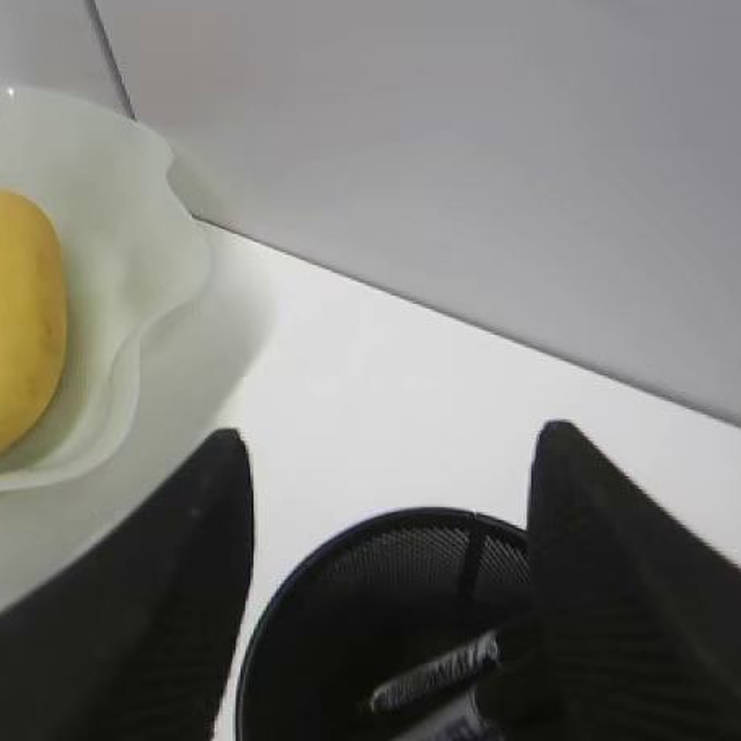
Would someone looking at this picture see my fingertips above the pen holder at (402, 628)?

yes

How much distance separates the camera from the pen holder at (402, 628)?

roughly 18.0 cm

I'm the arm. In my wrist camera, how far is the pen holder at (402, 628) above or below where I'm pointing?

6.4 cm down

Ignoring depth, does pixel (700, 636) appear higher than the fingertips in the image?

no

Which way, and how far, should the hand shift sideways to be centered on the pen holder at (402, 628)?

0.2 cm right

